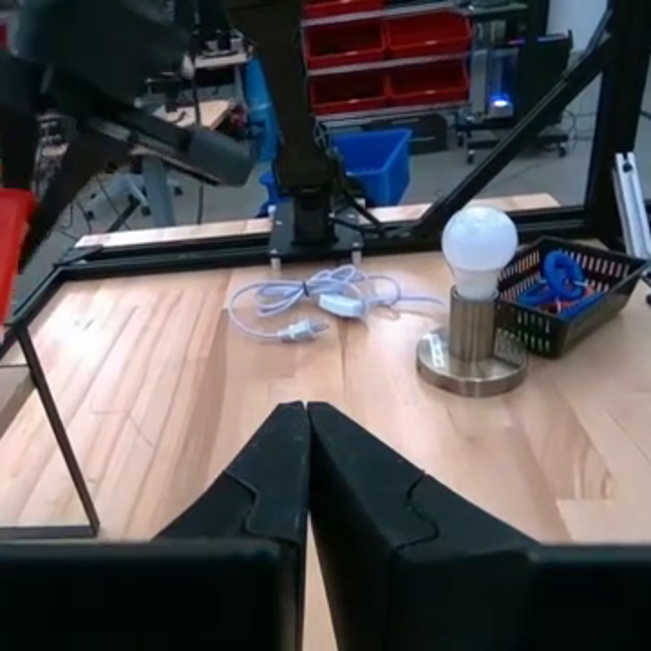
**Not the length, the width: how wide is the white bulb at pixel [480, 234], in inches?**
About 2.1 inches across.

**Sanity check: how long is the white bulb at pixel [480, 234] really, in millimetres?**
I'd guess 77 millimetres.

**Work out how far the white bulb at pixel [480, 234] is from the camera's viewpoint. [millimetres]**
471 millimetres.

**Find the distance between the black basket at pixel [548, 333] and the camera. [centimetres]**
I'd estimate 52.8 centimetres.

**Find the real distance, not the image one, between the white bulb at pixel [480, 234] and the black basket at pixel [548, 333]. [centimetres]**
Just about 13.0 centimetres.

